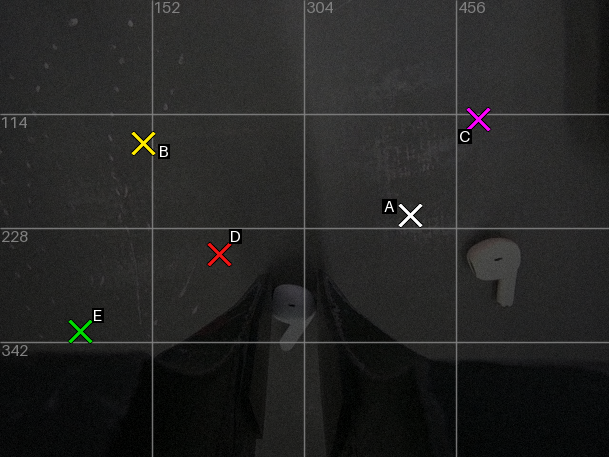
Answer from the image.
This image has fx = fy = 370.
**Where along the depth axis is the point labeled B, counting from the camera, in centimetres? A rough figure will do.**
Close to 13 centimetres.

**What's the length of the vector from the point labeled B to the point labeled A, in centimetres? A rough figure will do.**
roughly 10 centimetres

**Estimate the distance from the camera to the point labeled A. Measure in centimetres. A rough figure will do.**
Roughly 14 centimetres from the viewpoint.

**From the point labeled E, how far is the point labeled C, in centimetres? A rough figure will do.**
Best guess: 18 centimetres.

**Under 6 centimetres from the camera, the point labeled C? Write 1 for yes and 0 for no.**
0

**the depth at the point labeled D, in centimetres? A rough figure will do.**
The camera is 15 centimetres from the point labeled D.

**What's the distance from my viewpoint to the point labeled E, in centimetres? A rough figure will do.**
It's about 16 centimetres away.

